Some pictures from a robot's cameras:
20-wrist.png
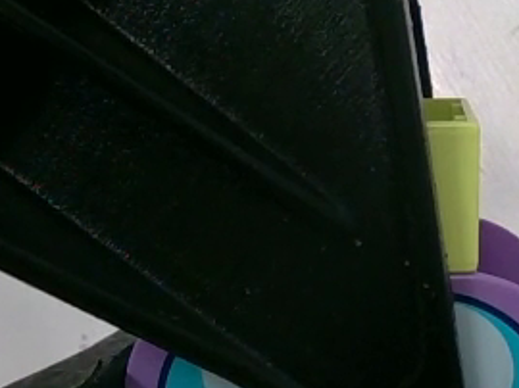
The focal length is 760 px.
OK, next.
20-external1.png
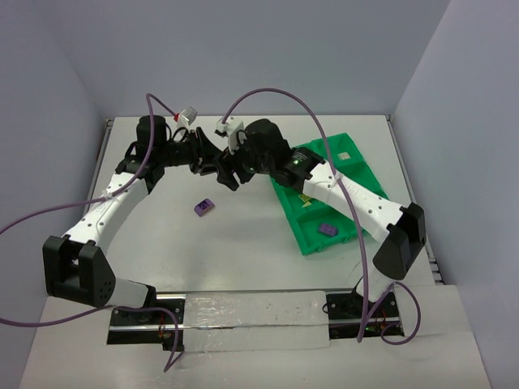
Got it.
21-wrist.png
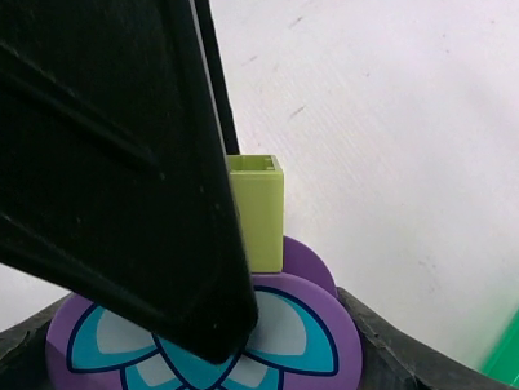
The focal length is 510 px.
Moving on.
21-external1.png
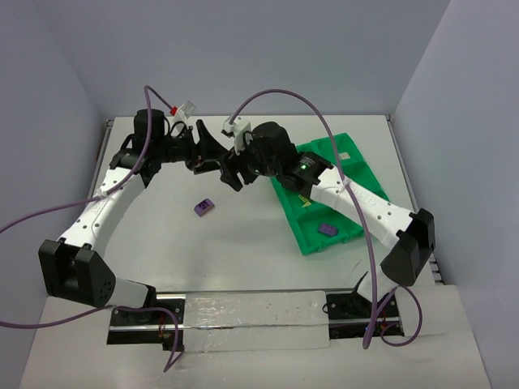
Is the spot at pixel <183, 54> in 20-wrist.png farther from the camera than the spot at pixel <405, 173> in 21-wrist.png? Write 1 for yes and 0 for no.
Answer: 0
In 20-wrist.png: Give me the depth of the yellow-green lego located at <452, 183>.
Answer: 9.5 centimetres.
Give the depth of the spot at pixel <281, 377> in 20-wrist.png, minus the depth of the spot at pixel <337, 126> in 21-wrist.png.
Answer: -34.8 centimetres.
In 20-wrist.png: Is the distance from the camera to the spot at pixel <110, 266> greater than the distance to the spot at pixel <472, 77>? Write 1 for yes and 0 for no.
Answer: 0
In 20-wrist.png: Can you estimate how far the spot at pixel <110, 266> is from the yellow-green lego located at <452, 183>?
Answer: 4.3 centimetres.
